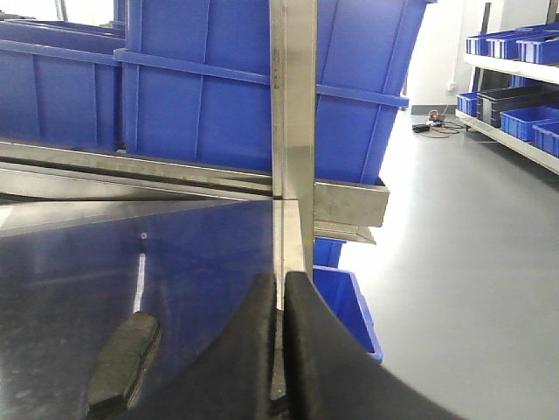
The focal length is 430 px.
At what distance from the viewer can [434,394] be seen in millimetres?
1303

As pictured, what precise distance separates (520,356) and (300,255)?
130.1 centimetres

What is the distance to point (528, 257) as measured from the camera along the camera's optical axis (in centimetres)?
201.1

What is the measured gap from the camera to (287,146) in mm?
628

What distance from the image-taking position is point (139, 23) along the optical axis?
657mm

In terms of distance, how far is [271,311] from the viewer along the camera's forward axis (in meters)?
0.100

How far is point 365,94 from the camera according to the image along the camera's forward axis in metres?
0.676

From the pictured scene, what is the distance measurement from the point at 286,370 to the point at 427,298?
5.870 feet

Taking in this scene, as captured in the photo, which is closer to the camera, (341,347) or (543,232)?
(341,347)

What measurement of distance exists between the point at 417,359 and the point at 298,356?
4.991 ft

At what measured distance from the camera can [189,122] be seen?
0.711m

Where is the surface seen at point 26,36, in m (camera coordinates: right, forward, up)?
(-0.423, 0.731, 0.268)

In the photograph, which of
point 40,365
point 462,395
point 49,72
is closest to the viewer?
point 40,365

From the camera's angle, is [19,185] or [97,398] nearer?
[97,398]

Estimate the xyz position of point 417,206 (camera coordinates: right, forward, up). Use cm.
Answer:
(83.3, 257.7, -6.7)

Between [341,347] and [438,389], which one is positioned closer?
[341,347]

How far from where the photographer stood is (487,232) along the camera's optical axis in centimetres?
225.8

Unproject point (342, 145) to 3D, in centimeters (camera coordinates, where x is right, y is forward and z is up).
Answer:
(10.8, 72.3, 8.4)

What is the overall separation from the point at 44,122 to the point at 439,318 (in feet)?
4.778

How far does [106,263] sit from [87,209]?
0.176m

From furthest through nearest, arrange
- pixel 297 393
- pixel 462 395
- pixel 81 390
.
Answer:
pixel 462 395 > pixel 81 390 > pixel 297 393

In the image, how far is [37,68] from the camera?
71.1 centimetres

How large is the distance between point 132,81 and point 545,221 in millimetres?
2379
